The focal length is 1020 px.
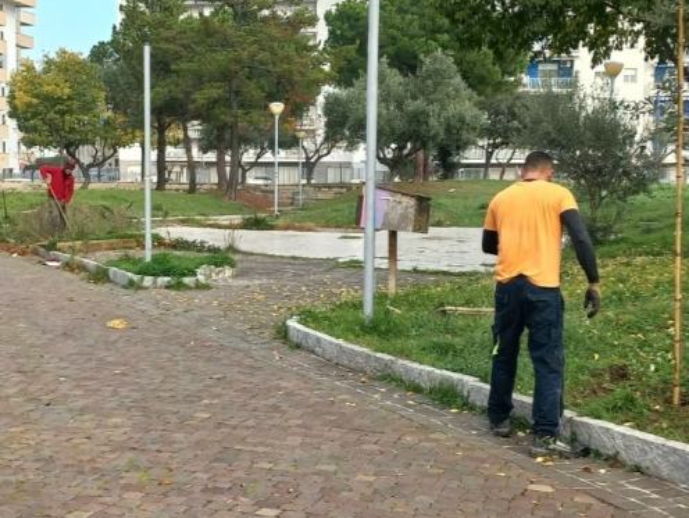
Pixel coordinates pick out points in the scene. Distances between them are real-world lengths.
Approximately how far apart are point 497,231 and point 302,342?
359 centimetres

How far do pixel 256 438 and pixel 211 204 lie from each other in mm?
35531

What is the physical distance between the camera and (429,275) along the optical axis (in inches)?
626

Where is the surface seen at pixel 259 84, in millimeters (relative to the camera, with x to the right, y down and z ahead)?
(-3693, -7584, 44208)

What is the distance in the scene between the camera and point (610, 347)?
7.98m

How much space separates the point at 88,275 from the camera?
16.2 m

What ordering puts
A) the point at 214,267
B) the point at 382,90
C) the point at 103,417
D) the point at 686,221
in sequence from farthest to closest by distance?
the point at 382,90
the point at 686,221
the point at 214,267
the point at 103,417

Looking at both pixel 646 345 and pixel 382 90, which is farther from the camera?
pixel 382 90

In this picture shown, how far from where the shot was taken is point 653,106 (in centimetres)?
781

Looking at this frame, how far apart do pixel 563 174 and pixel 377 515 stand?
14.3m

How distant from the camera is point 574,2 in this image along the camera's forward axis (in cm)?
1499

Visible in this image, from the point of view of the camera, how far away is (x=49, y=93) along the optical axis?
5917 cm

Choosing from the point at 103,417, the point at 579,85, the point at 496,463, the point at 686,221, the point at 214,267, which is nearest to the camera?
the point at 496,463

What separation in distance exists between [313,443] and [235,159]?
4221 cm

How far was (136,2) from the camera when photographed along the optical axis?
51.8 m

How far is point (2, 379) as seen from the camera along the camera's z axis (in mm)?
8081

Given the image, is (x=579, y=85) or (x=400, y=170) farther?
(x=400, y=170)

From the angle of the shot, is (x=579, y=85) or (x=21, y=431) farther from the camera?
(x=579, y=85)

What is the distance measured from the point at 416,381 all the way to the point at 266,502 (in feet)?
9.48

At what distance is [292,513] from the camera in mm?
4886

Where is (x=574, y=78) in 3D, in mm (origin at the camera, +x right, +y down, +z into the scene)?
(4883, -3836, 21479)

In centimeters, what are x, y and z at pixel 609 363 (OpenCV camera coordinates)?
(194, 76, 745)

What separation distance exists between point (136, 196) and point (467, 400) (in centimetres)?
3541
